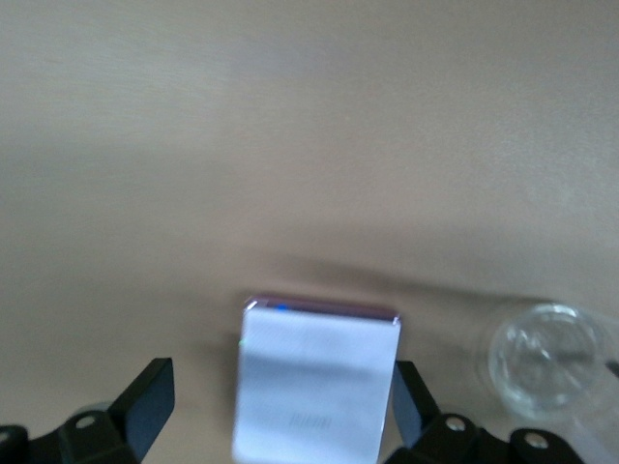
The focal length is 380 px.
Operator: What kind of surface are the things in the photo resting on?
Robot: A plain, smooth beige surface
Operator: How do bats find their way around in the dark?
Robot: Many bats make high-pitched sounds and listen for the echoes.
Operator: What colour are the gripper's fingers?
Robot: Black
Operator: Report the depth value at the point at [314, 382]. Give it in cm.
Robot: Approximately 18.5 cm.
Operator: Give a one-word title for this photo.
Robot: Gripping
Operator: the depth at point [32, 268]? Give it in cm.
Robot: Approximately 19.3 cm.
